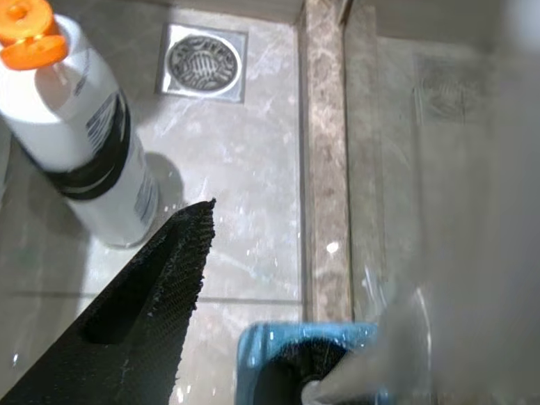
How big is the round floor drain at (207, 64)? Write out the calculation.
Physical size ≈ 8.1 cm
Edges: (169, 64), (238, 64)
Apparent size = 238 - 169 = 69 px
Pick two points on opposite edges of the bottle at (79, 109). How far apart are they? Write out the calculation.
Physical size ≈ 7.0 cm
Edges: (24, 149), (116, 83)
Apparent size = √((116 - 24)² + (149 - 83)²) = 113 px
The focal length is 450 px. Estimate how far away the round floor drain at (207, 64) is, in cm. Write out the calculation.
Depth = focal length × physical size / apparent size = 450 × 8.1 / 69 = 52.8 cm
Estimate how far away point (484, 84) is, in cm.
60.2
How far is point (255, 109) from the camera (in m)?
0.542
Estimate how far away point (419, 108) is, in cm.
57.1
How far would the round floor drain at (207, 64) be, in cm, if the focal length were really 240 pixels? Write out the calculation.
Depth = focal length × physical size / apparent size = 240 × 8.1 / 69 = 28.2 cm
